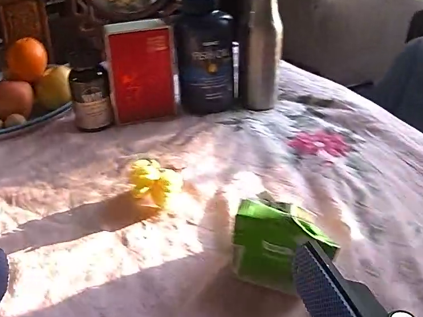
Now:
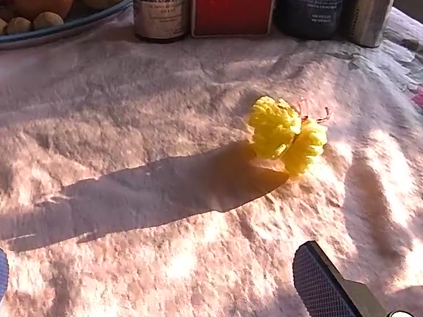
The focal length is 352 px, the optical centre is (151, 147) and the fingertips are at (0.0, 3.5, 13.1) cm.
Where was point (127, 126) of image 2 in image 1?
[61, 188]
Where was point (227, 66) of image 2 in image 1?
[136, 143]
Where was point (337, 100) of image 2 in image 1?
[214, 156]
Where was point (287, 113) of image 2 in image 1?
[149, 168]
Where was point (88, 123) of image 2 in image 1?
[37, 188]
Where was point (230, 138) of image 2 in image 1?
[124, 189]
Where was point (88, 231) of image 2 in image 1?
[30, 247]
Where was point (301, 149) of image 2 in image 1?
[160, 189]
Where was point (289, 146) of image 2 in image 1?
[151, 188]
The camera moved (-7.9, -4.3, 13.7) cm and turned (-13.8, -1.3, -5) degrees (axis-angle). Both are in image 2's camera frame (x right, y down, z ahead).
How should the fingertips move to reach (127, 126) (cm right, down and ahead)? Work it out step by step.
In image 1: (61, 188)
Lens distortion: too large to triangulate
Depth by eye ≈ 27.0 cm
Right of the camera = (x - centre x) × depth / focal length = (127 - 151) × 27.0 / 352 = -1.8 cm
Down from the camera = (y - centre y) × depth / focal length = (126 - 147) × 27.0 / 352 = -1.6 cm
Offset = (right, down, depth) - fingertips = (-1.8, -1.6, 27.0) - (0.0, 3.5, 13.1) = (-1.8, -5.1, 13.9) cm
Between the fingers? no
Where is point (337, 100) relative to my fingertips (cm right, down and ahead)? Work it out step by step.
In image 1: (214, 156)
Lens distortion: too large to triangulate
Depth by eye ≈ 29.2 cm
Right of the camera ≈ 17.3 cm
Down from the camera ≈ -4.4 cm
Offset = (right, down, depth) - fingertips = (17.3, -4.4, 29.2) - (0.0, 3.5, 13.1) = (17.3, -7.9, 16.1) cm
Between the fingers? no
